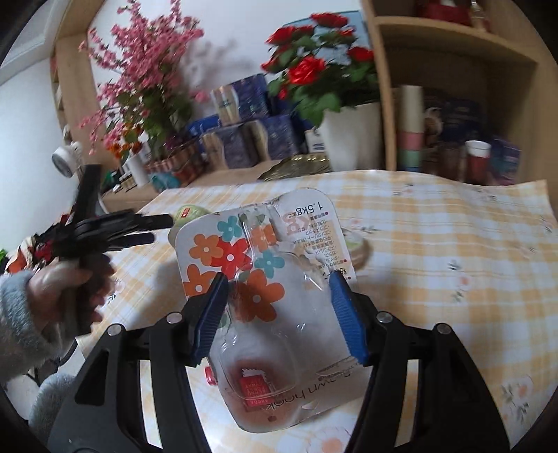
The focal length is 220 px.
Does the spot at 291,266 lie beyond 30 cm of the camera?
No

How far back from the lens is the spot at 372,267?
25.3 cm

Of the two, the spot at 322,163 and the spot at 394,153, which is closest to the camera?
The spot at 394,153

Find how much deeper the spot at 216,177 is than the spot at 452,194 in this image.
47.1 cm

How far is the spot at 306,302 from me, looking through this camera?
12.8 cm

